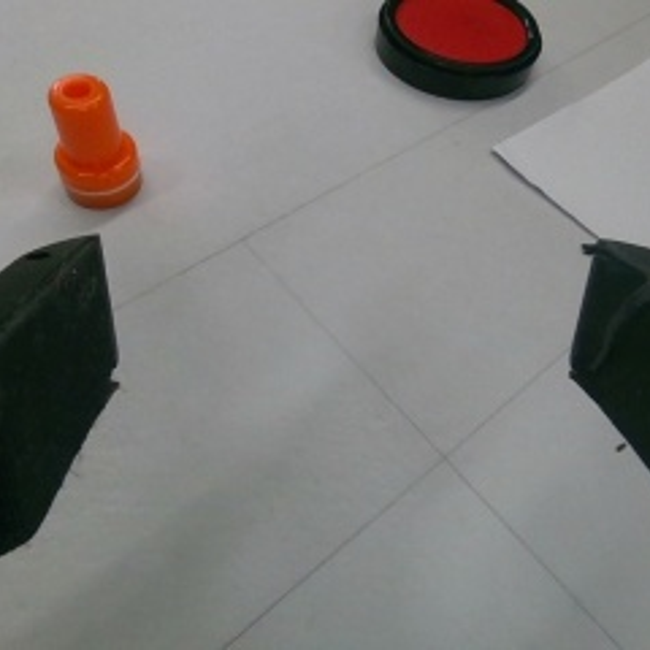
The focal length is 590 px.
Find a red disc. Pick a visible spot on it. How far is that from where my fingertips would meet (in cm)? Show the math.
Where the fingertips would meet: pixel (332, 299), depth ~ 10.8 cm
Red disc: pixel (467, 31), depth ~ 24.1 cm
Ahead = object depth - fingertip depth = 24.1 - 10.8 = 13.3 cm
Right of the fingertips ~ 6.2 cm
Down from the fingertips ~ -11.7 cm
Straight-line distance = sqrt(ahead**2 + right**2 + down**2) = sqrt(13.3**2 + 6.2**2 + (-11.7)**2) = 18.8 cm
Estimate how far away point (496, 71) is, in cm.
22.8
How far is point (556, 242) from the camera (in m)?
0.200
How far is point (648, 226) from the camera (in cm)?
20.7
